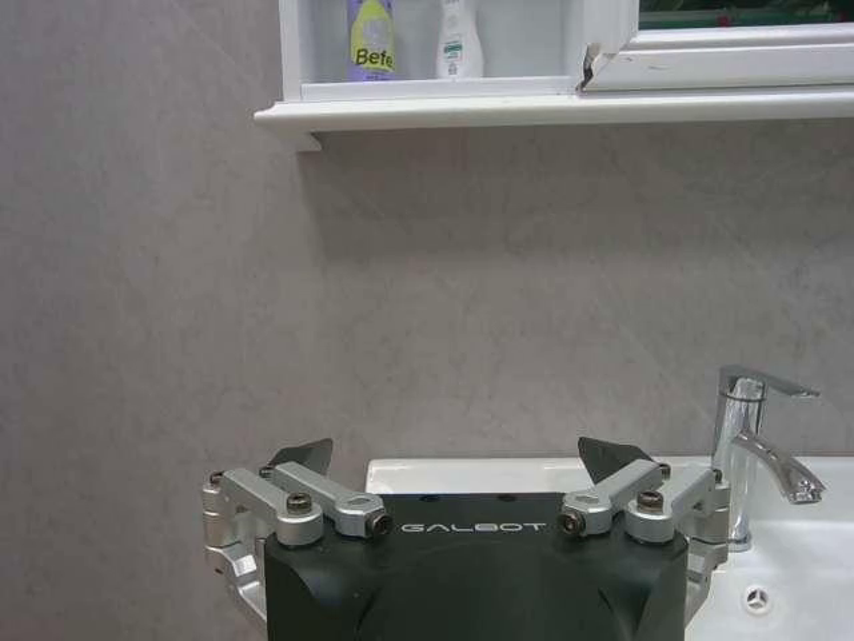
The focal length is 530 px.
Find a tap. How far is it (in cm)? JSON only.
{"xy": [742, 387], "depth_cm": 51.0}
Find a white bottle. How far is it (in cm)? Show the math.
Position in the image: (461, 54)
Endpoints: (439, 39), (479, 39)
Apparent size = 479 - 439 = 40 px
True size ≈ 3.9 cm
Distance from the camera = focal length × true size / apparent size = 530 × 3.9 / 40 = 51.7 cm
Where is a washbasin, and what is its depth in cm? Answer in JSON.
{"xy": [783, 590], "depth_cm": 50.3}
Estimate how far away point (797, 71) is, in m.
0.45
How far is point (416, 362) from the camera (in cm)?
61.6
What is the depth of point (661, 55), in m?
0.45
